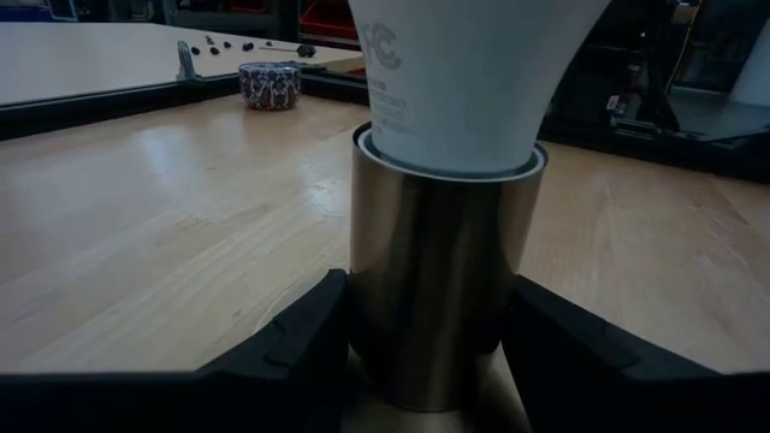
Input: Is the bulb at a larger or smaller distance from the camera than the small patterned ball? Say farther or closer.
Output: Closer
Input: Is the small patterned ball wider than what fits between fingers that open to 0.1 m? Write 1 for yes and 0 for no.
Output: 0
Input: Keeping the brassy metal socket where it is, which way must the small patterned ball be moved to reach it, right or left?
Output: Right
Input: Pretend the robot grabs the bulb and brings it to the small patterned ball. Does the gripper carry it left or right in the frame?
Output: Left
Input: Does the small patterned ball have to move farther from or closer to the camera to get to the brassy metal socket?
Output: Closer
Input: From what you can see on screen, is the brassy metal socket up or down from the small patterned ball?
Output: Down
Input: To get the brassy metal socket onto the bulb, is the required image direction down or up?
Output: Up
